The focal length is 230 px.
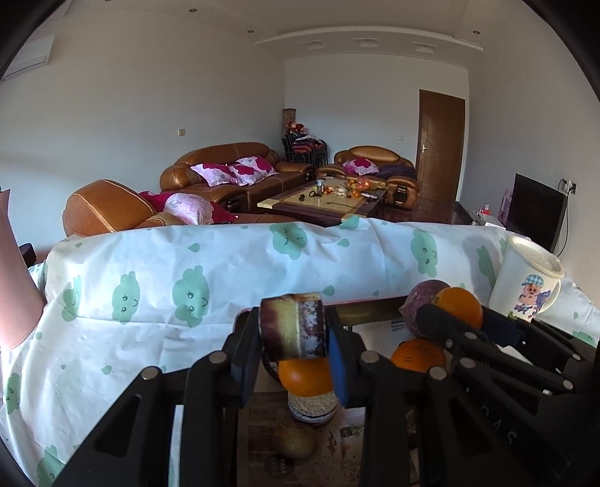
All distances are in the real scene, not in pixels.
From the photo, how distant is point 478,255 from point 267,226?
0.31m

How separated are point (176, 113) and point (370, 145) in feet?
10.63

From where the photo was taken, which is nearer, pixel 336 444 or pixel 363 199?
pixel 336 444

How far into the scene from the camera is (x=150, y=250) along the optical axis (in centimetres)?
24.4

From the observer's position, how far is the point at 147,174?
203.6 cm

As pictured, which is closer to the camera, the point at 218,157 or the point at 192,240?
the point at 192,240

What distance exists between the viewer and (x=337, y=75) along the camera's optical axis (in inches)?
129.32

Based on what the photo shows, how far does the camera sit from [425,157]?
11.119 ft

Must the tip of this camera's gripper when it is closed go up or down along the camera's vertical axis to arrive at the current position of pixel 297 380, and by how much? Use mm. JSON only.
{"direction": "down", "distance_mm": 32}

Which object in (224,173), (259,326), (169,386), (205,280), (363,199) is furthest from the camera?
(224,173)

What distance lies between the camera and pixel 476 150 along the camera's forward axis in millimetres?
2529

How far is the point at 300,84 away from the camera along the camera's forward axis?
3616 millimetres

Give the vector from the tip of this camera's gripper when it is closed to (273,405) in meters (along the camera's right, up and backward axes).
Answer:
(-0.014, -0.076, -0.013)

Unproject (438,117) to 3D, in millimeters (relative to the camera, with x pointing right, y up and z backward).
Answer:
(2591, 2483, -2939)

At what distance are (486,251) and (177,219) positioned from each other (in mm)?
1176

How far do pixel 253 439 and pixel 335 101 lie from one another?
465.5 centimetres

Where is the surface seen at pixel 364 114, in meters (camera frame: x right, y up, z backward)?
(1.294, 2.602, -3.467)

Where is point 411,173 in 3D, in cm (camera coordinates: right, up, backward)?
(182.5, 128.6, -304.7)

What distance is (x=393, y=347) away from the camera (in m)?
0.19

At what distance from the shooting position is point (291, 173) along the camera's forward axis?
3174 mm

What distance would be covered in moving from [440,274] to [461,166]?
14.476ft

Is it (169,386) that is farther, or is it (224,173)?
(224,173)

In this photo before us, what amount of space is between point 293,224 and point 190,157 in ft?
8.48

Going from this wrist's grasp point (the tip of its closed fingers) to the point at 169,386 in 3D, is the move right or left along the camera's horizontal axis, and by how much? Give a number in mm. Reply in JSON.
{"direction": "left", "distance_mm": 46}

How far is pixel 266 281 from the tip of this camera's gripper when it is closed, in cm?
11.4

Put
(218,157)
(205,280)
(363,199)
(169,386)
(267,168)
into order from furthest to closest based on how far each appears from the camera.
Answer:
1. (267,168)
2. (218,157)
3. (363,199)
4. (205,280)
5. (169,386)

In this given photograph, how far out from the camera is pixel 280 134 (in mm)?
4047
